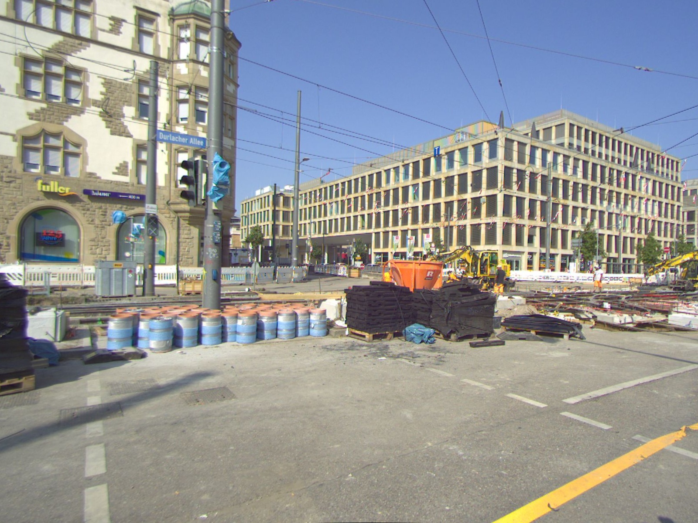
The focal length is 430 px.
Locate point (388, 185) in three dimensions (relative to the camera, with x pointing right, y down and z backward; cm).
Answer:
(731, -1336, -7880)

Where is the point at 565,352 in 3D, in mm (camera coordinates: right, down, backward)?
(3558, 1435, -6847)

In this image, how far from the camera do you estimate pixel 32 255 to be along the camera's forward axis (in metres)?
23.1

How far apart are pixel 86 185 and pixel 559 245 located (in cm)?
6227

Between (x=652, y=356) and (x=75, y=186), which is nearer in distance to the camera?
(x=652, y=356)

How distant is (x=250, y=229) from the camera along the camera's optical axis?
6688cm

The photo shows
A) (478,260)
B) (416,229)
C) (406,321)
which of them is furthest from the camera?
(416,229)

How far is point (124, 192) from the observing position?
24585 millimetres

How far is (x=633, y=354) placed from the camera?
6.72 meters

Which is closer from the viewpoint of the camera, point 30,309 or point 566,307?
point 30,309

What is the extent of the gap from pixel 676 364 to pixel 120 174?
86.5 feet

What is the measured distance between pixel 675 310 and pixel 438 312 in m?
11.7

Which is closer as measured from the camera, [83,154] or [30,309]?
[30,309]

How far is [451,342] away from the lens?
7616 millimetres

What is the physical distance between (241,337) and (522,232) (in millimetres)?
59449

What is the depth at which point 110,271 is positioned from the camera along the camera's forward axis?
51.6 ft

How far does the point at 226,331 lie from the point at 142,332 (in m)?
1.33

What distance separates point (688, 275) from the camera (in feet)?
126

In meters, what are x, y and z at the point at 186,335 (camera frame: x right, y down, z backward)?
(-2.66, 1.18, -7.24)

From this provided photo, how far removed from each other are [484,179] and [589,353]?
186 feet

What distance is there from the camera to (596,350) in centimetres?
710

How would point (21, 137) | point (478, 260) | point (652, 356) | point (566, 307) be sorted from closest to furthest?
point (652, 356)
point (566, 307)
point (21, 137)
point (478, 260)

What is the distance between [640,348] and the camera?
7334mm
